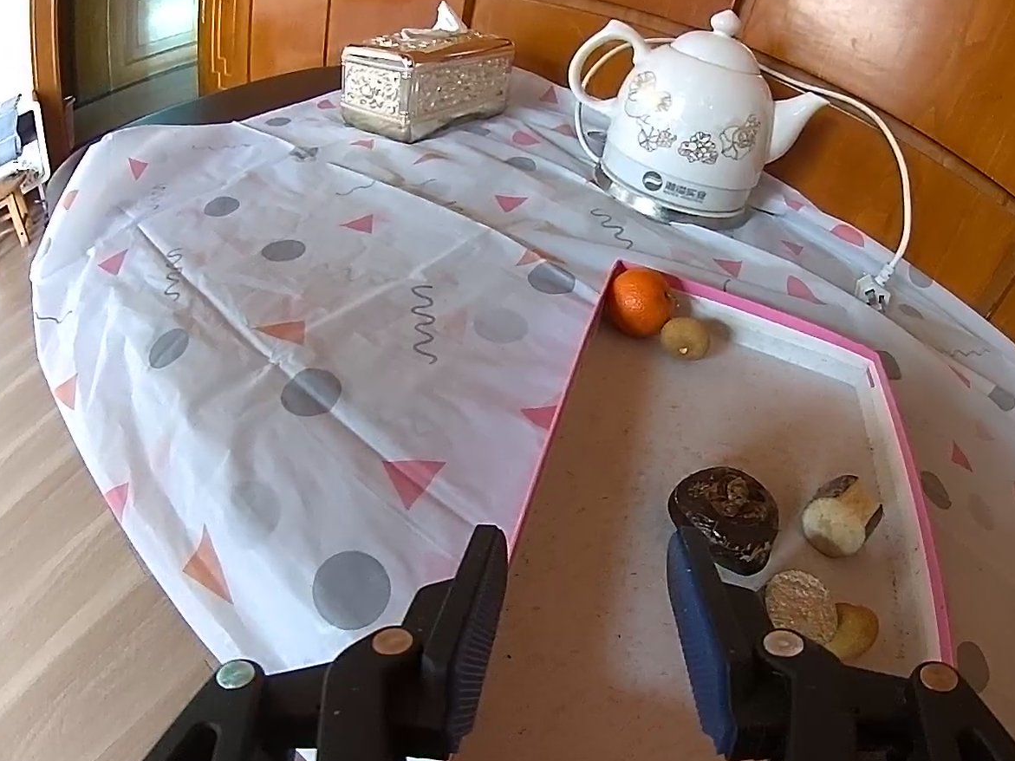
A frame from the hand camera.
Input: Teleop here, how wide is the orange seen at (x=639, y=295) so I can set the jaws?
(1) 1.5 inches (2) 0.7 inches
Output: 1
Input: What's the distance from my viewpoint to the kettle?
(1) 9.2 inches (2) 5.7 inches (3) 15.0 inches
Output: 3
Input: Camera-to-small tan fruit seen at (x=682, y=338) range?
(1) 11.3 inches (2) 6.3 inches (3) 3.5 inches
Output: 1
